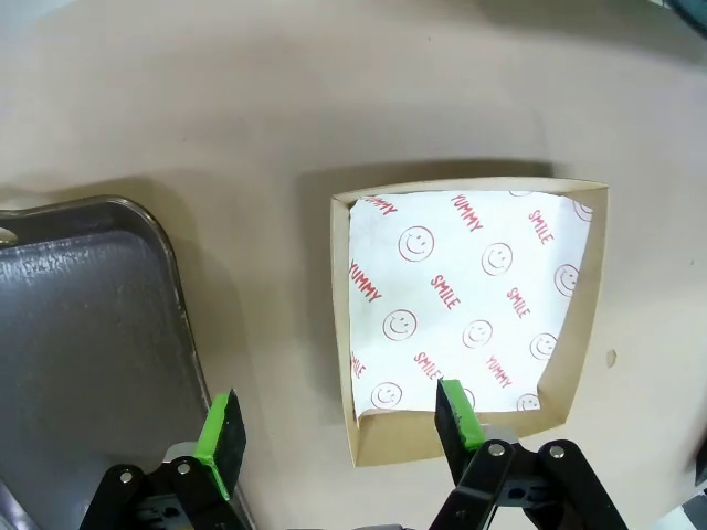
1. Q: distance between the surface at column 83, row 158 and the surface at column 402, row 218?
~6.3 in.
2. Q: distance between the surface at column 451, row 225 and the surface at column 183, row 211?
~5.0 in.
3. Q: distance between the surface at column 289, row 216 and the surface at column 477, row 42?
~4.9 in.
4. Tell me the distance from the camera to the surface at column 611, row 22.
~6.4 in.
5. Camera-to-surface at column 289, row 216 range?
~7.2 in.
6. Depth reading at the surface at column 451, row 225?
~7.4 in.
